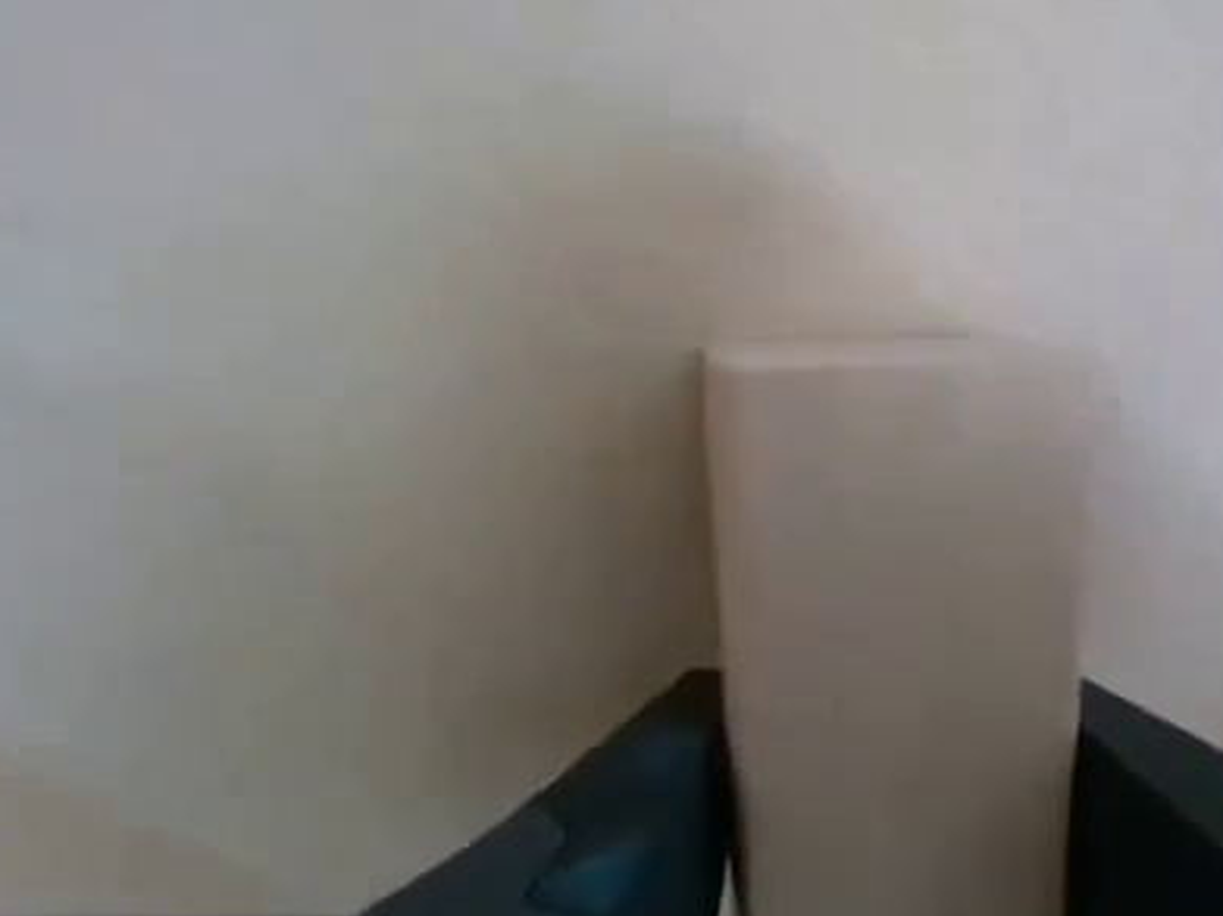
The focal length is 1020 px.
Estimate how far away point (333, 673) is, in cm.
10.7
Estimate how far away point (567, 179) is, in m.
0.098
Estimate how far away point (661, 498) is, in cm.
10.7
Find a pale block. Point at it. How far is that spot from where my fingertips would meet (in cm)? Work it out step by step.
Where the fingertips would meet: at (863, 724), depth: about 10.9 cm
Pale block: at (899, 464), depth: about 7.9 cm
Forward = object depth - fingertip depth = 7.9 - 10.9 = -3.0 cm
Right of the fingertips: about 0.0 cm
Down from the fingertips: about -2.5 cm
Straight-line distance = sqrt(forward^2 + right^2 + down^2) = sqrt((-3.0)^2 + 0.0^2 + (-2.5)^2) = 3.9 cm
